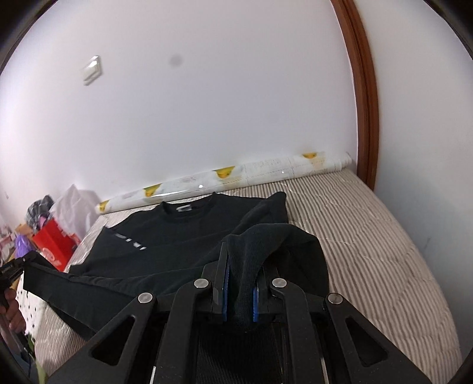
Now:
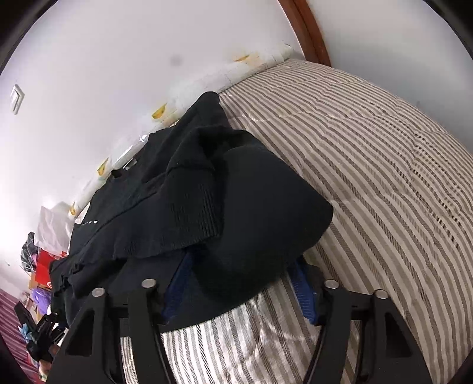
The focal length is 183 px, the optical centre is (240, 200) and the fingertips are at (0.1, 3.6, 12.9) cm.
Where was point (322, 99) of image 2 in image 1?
[359, 234]
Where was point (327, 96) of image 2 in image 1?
[363, 231]
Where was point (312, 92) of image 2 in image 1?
[354, 222]
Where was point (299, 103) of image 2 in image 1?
[342, 232]
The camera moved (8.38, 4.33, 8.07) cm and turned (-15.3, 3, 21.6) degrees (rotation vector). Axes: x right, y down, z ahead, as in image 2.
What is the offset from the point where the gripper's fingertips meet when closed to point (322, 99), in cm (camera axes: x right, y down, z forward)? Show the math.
Match in image 1: (359, 234)
Lens distortion: too large to triangulate
Depth by eye ≈ 20.2 cm
Right of the camera ≈ 11.1 cm
Down from the camera ≈ -13.7 cm
Offset = (right, down, depth) − fingertips = (11.1, -13.7, 20.2) − (0.1, 3.6, 12.9) = (11.0, -17.3, 7.3) cm
Between the fingers? no
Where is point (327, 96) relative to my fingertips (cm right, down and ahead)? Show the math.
Match in image 1: (363, 231)
Lens distortion: too large to triangulate
Depth by eye ≈ 20.3 cm
Right of the camera ≈ 12.2 cm
Down from the camera ≈ -14.6 cm
Offset = (right, down, depth) − fingertips = (12.2, -14.6, 20.3) − (0.1, 3.6, 12.9) = (12.1, -18.2, 7.4) cm
Between the fingers? no
